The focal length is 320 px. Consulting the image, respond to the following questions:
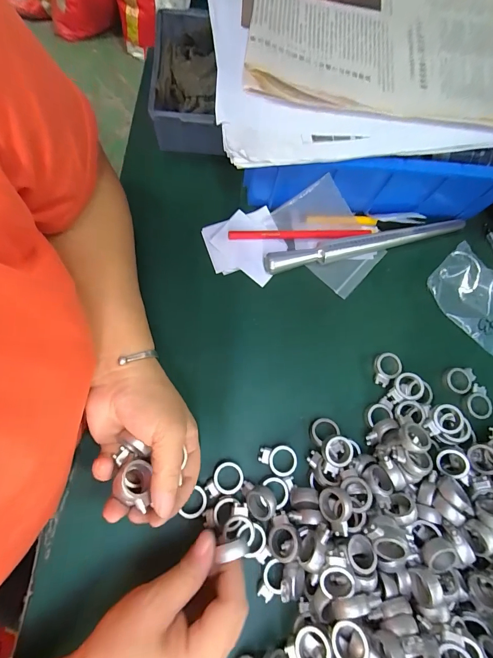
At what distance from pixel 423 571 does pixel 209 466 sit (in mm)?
184

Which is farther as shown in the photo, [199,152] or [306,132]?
[199,152]

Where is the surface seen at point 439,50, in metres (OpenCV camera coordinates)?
(0.177, -0.255, 0.294)

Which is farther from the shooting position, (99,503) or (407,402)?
(407,402)

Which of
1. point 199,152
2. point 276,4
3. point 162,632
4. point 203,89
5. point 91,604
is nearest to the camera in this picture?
point 162,632

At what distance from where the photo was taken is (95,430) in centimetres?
24.4

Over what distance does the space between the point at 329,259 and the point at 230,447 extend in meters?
0.214

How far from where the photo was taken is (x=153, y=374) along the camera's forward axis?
0.239m

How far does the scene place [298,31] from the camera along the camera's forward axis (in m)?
0.285

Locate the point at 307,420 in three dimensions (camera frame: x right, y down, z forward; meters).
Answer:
(0.059, 0.088, 0.309)

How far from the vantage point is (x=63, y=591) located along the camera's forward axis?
0.834 ft

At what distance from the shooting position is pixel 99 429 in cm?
24.2

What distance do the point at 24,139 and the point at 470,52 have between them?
1.263ft

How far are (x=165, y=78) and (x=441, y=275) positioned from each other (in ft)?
1.197

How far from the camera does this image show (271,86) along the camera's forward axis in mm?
279

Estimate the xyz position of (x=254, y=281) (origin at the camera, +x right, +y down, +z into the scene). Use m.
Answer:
(0.008, -0.050, 0.340)

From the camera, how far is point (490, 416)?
12.49 inches

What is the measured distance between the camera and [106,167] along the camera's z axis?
27.5 centimetres

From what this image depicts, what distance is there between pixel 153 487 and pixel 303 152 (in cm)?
28.8

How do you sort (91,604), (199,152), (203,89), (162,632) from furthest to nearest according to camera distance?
(199,152)
(203,89)
(91,604)
(162,632)

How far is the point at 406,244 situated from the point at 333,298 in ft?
0.349

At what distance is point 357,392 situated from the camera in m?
0.321

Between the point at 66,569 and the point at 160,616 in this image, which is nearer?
the point at 160,616
